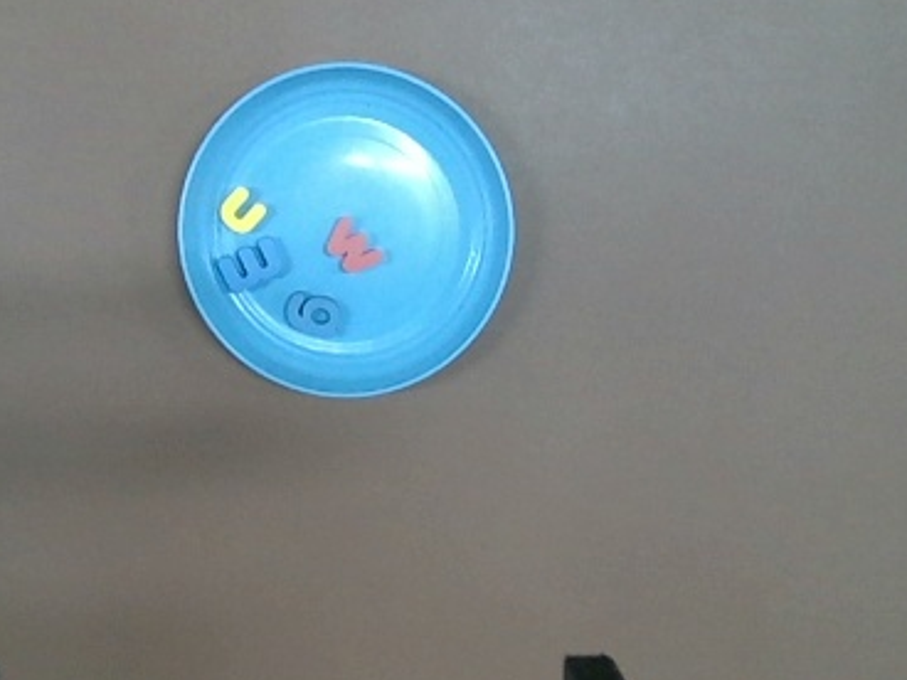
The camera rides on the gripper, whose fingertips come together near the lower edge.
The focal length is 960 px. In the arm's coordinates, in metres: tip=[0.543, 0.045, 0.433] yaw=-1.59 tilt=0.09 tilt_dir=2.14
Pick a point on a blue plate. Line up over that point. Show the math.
Blue plate: at (417, 149)
Spot straight below the gripper: (373, 307)
Offset right in the picture ≈ 0.027 m
Offset up in the picture ≈ 0.096 m
Picture right, in the arm's axes = (cos(yaw), sin(yaw)) = (cos(-1.59), sin(-1.59)) = (-0.019, -1.000)
Picture up, in the arm's axes = (-sin(yaw), cos(yaw)) = (1.000, -0.019)
Move = offset right * picture right + offset up * picture up = 0.027 * (-0.019, -1.000) + 0.096 * (1.000, -0.019) = (0.095, -0.029) m
Goal = tip + move = (0.543, 0.045) + (0.095, -0.029) = (0.638, 0.016) m
Length of the move = sqrt(0.095^2 + (-0.029)^2) = 0.099 m
Lined up before moving (within 0.02 m)? 0.099 >= 0.02, so no
